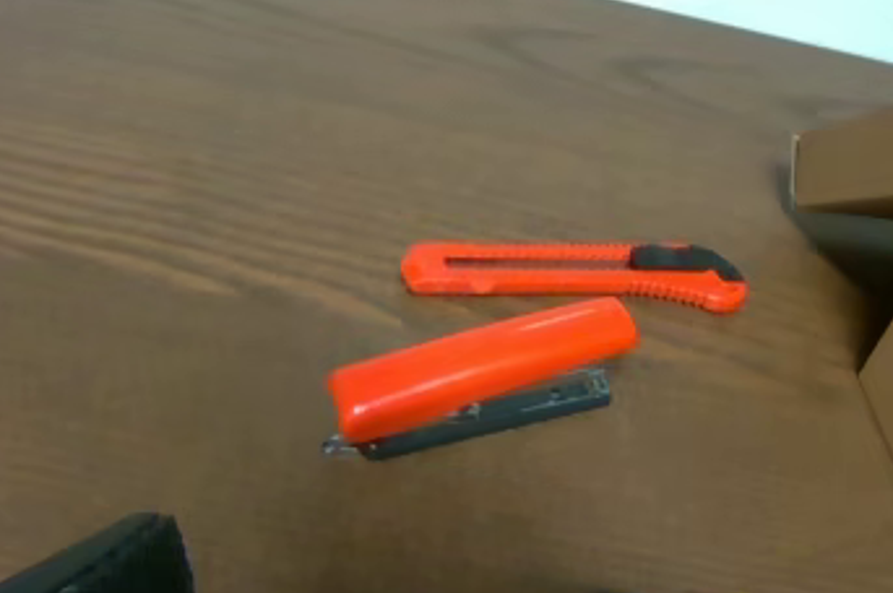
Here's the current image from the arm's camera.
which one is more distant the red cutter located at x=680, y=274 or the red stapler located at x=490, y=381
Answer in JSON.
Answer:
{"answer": "red cutter"}
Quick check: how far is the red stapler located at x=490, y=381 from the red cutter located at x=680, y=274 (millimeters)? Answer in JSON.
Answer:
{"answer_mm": 121}
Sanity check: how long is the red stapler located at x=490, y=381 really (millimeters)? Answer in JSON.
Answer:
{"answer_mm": 99}
